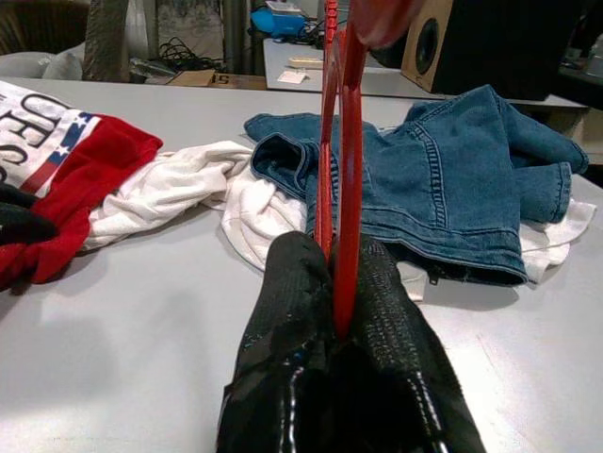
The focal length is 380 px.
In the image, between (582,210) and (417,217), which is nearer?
(417,217)

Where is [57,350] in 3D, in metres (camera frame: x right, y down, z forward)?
(-0.130, 0.069, 0.209)

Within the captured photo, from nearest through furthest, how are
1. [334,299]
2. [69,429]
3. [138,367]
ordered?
[334,299] < [69,429] < [138,367]

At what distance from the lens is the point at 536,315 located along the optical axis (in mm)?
266

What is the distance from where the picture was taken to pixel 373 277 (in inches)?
2.67

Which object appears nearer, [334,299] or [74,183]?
[334,299]

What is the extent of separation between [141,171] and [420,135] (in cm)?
27.7

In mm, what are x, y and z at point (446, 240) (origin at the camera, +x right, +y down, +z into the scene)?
(106, 13, 277)

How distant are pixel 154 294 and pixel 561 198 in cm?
33.3

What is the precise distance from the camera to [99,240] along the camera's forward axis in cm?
28.1

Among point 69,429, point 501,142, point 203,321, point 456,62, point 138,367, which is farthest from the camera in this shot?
point 456,62

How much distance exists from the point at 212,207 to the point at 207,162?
0.041 m

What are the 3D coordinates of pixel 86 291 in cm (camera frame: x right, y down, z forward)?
(-13.6, 4.4, 24.7)

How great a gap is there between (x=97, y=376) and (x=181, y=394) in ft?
0.147

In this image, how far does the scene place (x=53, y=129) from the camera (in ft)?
1.080

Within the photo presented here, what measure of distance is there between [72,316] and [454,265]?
26.2cm

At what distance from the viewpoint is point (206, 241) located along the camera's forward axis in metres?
0.303

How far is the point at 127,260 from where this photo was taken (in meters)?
0.275

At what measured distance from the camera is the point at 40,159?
31.1 cm

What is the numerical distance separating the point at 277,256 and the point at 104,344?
18.1 cm

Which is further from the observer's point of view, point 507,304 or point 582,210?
point 582,210

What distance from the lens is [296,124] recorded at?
1.663ft

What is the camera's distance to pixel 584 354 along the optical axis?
24.1 cm
